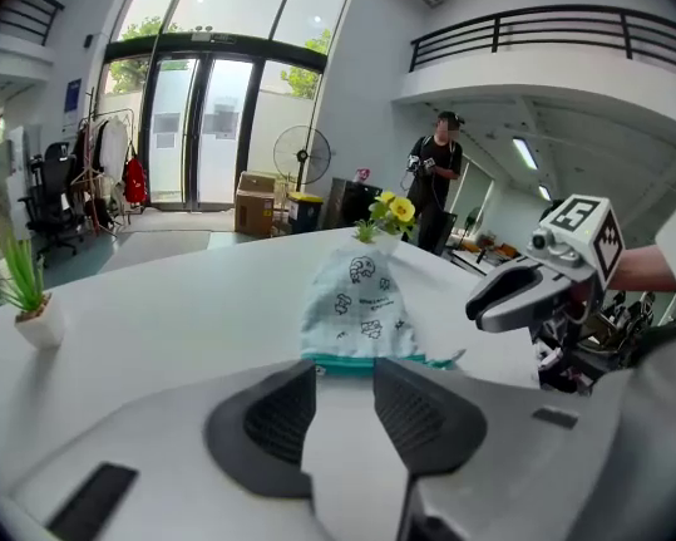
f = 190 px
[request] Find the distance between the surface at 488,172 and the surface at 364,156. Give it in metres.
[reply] around 3.88 m
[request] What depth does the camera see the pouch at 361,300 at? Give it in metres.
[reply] around 0.24 m
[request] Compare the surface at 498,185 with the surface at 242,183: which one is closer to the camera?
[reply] the surface at 242,183
